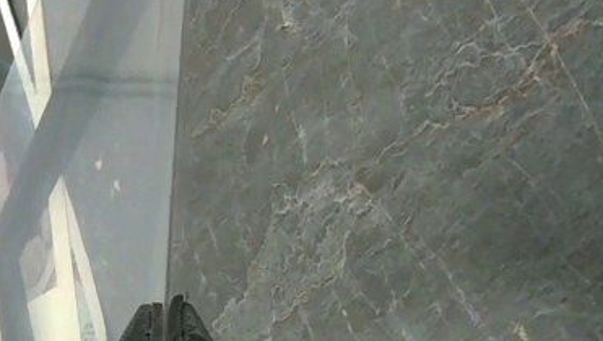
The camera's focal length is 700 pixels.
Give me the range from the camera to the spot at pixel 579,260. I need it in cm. Somewhere near 15.6 cm.
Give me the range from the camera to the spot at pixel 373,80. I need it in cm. Somewhere near 20.4 cm.
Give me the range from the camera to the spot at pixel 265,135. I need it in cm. Somewhere near 24.2 cm.
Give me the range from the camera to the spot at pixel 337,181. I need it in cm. Somewhere near 21.5 cm.
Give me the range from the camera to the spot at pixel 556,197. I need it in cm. Somewhere near 16.1 cm.
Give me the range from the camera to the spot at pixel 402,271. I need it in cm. Somewhere near 19.3 cm.
